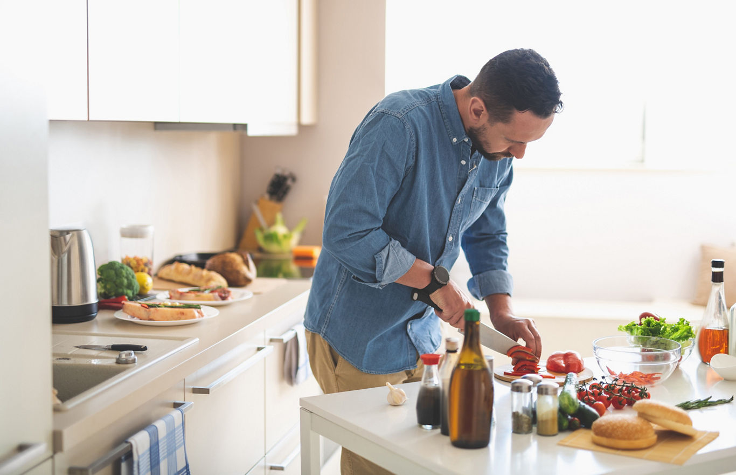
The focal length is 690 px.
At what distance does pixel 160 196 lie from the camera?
9.36ft

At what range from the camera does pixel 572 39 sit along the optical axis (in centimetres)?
382

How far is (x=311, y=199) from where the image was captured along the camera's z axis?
3.84 metres

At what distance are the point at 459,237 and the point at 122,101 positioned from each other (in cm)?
98

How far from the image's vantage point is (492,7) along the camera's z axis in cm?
385

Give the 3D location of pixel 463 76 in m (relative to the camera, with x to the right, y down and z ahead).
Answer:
(0.25, -0.43, 1.85)

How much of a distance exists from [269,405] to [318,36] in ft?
7.06

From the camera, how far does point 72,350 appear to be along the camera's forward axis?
1672 mm

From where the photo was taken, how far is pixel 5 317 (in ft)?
3.44

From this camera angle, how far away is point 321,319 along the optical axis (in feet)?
6.12

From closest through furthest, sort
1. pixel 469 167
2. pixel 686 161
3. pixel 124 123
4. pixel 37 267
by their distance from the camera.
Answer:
pixel 37 267 < pixel 469 167 < pixel 124 123 < pixel 686 161

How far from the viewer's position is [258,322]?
2.15 meters

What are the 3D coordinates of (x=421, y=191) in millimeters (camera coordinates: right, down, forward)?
(133, -114, 1733)

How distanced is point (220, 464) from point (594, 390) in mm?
1072

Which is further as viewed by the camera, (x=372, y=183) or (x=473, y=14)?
(x=473, y=14)

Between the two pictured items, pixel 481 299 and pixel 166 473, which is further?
pixel 481 299

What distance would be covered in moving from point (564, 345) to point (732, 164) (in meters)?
1.34

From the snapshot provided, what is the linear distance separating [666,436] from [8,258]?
1.17 metres

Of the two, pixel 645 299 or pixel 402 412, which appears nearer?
pixel 402 412

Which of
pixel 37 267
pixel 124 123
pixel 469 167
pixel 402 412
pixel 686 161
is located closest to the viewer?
pixel 37 267

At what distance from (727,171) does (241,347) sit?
2.91 metres

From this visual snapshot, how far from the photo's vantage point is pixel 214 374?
189cm

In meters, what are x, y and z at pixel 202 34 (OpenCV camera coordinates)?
(-0.56, -0.68, 2.34)
